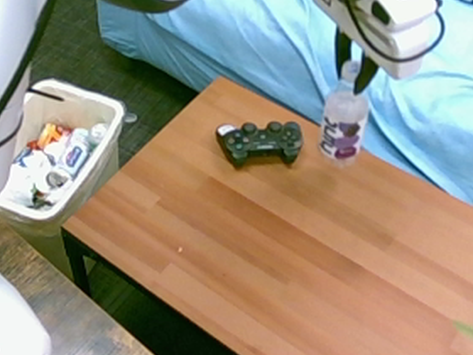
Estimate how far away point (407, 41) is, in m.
0.784
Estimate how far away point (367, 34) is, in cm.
84.9
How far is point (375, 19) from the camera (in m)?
0.801
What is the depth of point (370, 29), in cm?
83.8
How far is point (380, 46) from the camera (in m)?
0.830
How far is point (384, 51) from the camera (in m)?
0.828
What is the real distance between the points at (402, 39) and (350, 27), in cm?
10.7
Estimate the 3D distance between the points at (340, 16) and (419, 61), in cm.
12.9
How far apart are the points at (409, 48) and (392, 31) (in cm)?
3.1
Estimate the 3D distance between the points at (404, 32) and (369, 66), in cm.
12.2
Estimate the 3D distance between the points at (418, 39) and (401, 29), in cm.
2.7
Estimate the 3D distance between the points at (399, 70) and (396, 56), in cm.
2.0
